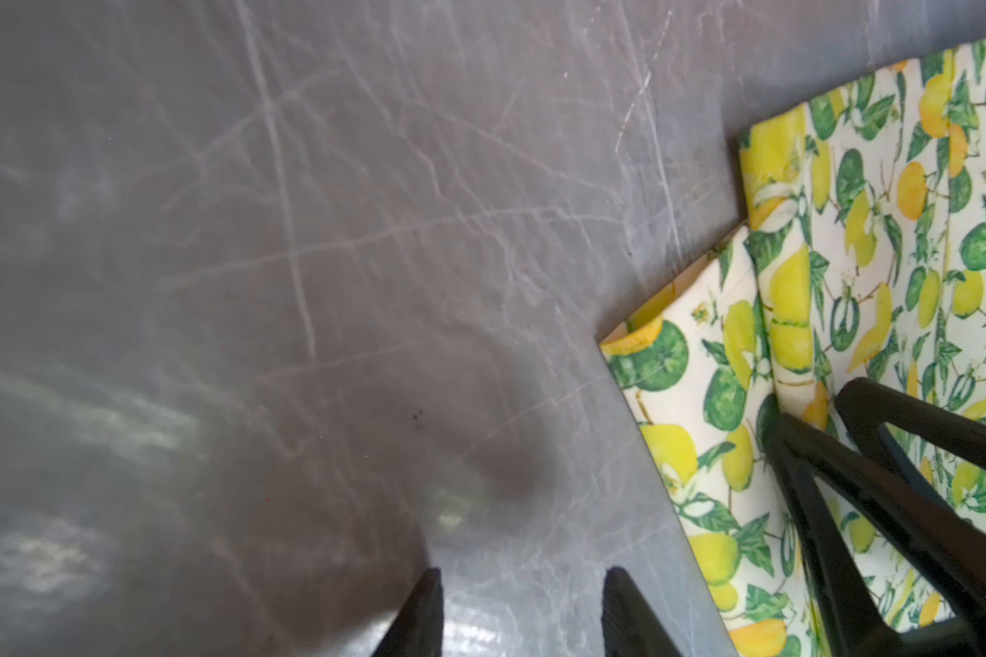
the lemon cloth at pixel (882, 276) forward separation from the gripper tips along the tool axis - 9 centimeters
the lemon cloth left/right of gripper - right
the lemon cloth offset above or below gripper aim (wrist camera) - 4 centimeters up
